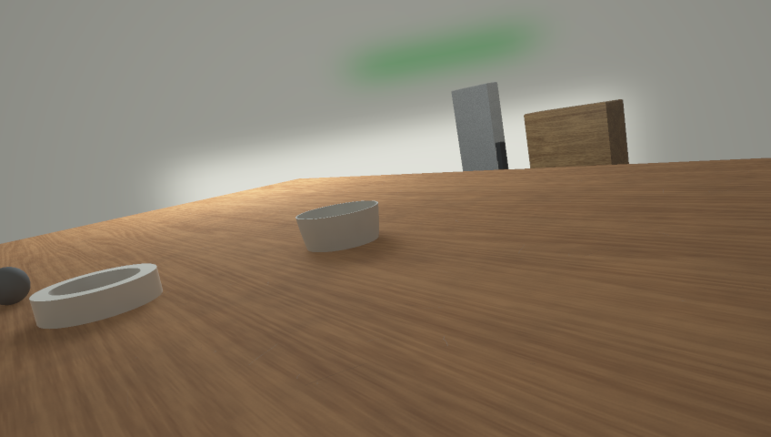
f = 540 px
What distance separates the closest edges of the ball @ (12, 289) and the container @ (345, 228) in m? 0.286 m
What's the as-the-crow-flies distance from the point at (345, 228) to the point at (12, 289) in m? 0.345 m
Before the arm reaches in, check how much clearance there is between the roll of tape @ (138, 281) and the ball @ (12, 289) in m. 0.080 m
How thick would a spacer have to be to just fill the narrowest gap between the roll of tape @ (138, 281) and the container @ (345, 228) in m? 0.144 m
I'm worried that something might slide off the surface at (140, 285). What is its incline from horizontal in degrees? 90°
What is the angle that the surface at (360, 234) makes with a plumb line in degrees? 10°
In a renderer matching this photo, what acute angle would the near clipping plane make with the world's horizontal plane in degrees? 80°
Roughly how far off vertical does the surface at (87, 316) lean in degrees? 0°
